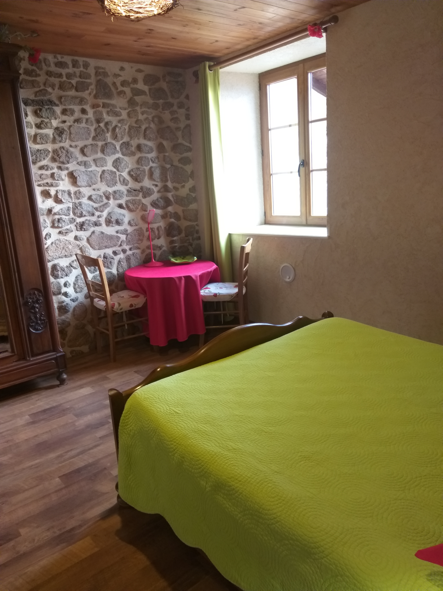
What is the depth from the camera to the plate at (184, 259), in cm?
414.4
